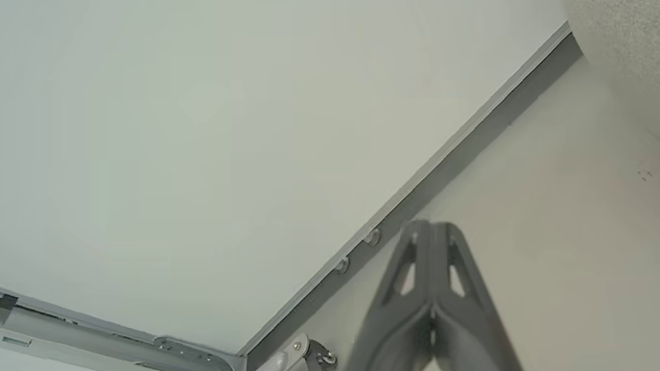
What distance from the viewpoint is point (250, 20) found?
2.087 ft

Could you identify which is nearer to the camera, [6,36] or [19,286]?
[6,36]

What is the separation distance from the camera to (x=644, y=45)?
0.859ft

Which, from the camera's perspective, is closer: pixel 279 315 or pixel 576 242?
pixel 576 242

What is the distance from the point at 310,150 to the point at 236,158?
0.362ft

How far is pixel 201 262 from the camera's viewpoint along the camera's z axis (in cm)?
86.8

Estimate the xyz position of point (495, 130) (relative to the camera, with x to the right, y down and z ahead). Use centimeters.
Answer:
(28.8, -9.6, 79.5)

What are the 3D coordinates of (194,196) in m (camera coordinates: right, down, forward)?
(-0.208, 0.017, 0.786)

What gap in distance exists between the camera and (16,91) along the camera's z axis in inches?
26.24

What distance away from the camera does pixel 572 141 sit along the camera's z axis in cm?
63.9

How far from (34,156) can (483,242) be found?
64.9 cm

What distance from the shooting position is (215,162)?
75.3cm

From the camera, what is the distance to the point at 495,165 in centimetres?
75.3

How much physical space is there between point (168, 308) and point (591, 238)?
2.441ft

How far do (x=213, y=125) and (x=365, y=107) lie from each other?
22.0 centimetres

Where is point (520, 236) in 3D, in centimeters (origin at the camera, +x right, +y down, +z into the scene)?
(26.9, 7.3, 63.6)

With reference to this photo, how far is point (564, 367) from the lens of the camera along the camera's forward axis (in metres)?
0.495

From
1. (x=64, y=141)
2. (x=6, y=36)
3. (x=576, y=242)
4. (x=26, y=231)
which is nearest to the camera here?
(x=576, y=242)

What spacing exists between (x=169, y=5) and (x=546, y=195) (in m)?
0.551

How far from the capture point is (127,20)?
2.059 ft

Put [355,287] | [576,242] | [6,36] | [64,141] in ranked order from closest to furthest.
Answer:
[576,242] → [6,36] → [64,141] → [355,287]

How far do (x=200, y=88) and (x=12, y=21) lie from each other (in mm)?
215

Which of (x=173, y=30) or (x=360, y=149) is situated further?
(x=360, y=149)
